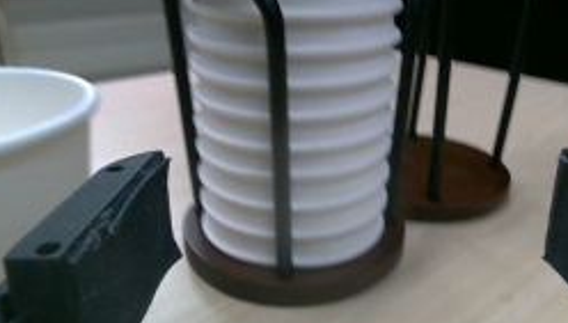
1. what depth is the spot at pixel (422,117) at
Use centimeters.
42.1 centimeters
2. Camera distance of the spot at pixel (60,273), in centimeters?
6.7 centimeters
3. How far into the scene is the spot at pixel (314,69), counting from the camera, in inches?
6.9 inches
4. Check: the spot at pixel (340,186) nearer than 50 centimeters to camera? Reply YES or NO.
YES
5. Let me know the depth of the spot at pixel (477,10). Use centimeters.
117.9 centimeters
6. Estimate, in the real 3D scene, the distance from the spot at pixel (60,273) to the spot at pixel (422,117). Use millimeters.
387 millimeters
